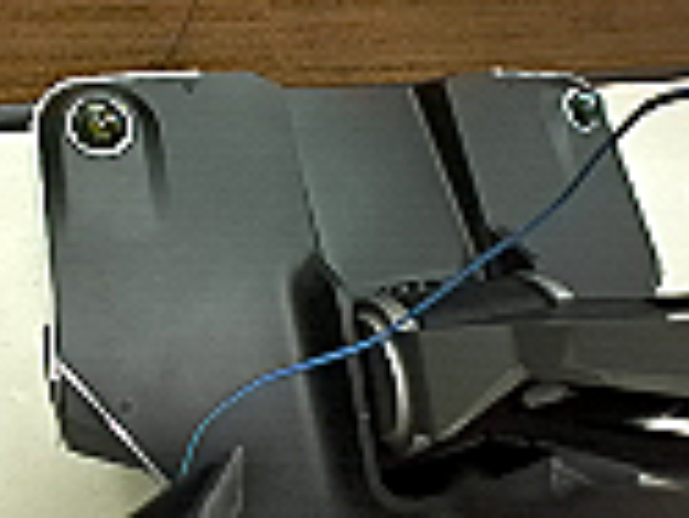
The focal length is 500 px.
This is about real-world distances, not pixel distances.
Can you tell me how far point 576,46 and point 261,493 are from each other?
100.7 centimetres

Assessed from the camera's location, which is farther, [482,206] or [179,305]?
[482,206]

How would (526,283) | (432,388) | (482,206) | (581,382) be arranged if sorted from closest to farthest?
(581,382), (432,388), (526,283), (482,206)

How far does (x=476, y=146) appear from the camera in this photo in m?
0.571

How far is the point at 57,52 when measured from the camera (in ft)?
2.175

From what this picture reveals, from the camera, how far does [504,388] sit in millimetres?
307

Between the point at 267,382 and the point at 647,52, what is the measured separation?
43.19 inches

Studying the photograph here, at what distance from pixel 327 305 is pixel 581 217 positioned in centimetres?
33.7

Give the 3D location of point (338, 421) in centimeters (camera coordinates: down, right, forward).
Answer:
(13.2, -0.5, 40.7)

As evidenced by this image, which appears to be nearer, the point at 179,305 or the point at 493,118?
the point at 179,305

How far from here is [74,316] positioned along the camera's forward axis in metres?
0.380

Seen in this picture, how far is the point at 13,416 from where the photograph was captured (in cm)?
60.8

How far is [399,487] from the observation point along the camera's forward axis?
394 millimetres

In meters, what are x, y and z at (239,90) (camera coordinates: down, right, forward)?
(-0.163, -0.102, 0.478)

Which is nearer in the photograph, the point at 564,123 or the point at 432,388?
the point at 432,388

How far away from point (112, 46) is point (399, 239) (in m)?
0.502

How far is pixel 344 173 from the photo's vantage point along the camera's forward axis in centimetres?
53.6

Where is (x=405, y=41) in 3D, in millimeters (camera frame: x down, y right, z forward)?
(-377, 103, 875)

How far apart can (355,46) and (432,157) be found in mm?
356

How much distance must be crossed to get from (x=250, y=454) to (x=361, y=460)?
8.8cm

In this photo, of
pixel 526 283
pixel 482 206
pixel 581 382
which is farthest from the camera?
pixel 482 206

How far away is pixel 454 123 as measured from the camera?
57.1 centimetres

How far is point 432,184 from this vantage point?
576 mm
